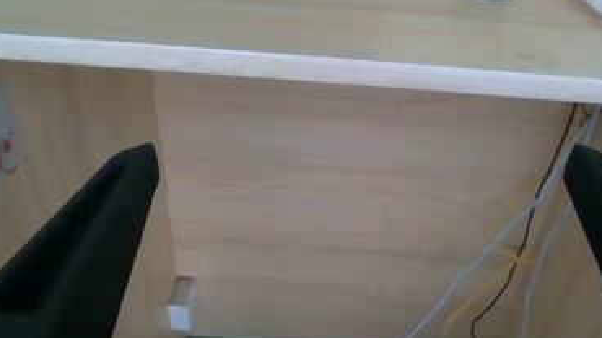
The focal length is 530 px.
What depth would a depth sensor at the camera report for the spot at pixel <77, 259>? 9.3 cm.
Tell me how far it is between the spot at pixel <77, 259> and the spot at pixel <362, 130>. 88.1 cm.
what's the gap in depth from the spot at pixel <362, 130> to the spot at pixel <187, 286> 22.8 cm.
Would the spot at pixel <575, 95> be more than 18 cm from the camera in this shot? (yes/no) Yes.
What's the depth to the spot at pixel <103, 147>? 74.6 cm.
